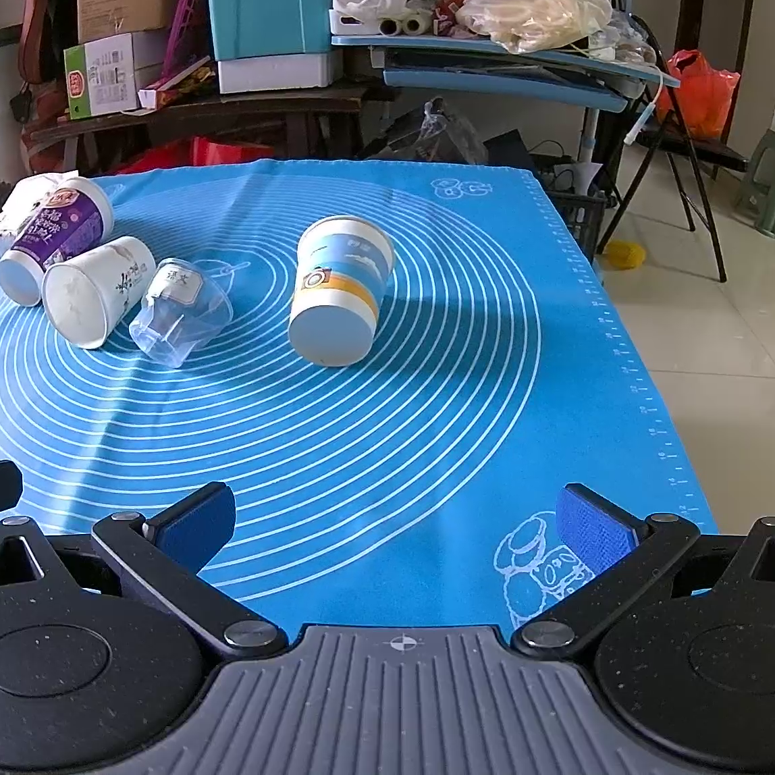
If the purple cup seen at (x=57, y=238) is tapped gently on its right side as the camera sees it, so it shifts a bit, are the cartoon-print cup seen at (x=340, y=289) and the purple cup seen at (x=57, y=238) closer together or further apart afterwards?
Further apart.
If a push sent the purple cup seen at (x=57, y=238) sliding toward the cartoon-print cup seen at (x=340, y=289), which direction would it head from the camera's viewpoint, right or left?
Right.
